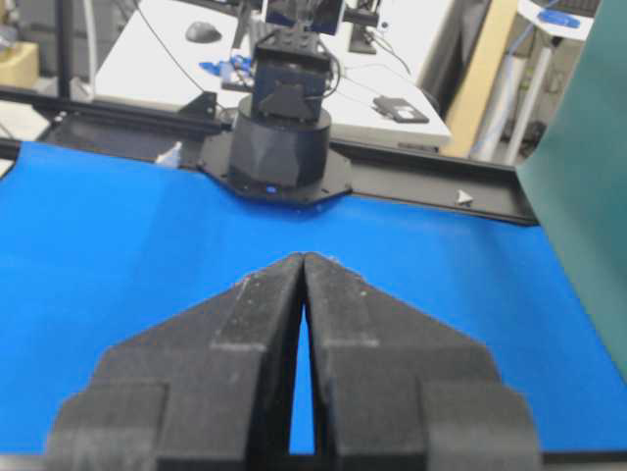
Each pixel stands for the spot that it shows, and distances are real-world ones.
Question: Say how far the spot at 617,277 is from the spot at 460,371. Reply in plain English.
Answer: The estimated distance from the spot at 460,371 to the spot at 617,277 is 603 mm.

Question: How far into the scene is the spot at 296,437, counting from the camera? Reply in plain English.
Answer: The depth of the spot at 296,437 is 480 mm.

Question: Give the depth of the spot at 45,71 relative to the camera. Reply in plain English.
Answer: From where the picture was taken, the spot at 45,71 is about 2978 mm away.

